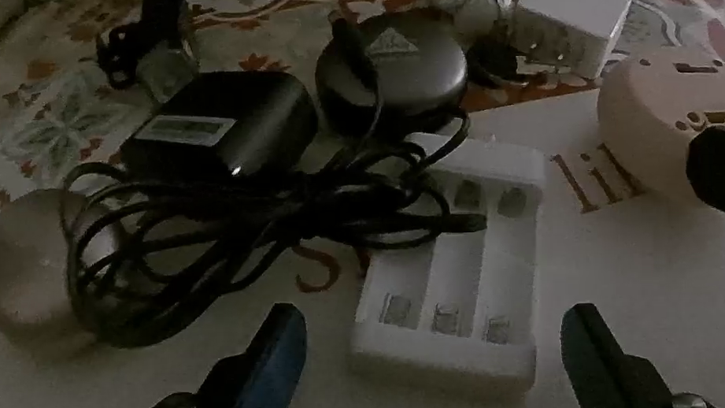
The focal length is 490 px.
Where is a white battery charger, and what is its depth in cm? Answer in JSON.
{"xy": [453, 274], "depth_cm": 12.9}
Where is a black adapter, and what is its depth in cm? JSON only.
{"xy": [226, 125], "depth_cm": 12.2}
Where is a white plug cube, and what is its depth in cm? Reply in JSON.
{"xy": [571, 23], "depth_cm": 18.6}
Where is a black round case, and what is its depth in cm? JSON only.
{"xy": [391, 70], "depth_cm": 15.3}
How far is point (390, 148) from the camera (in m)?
0.137
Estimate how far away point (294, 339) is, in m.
0.104
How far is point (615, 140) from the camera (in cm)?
15.3
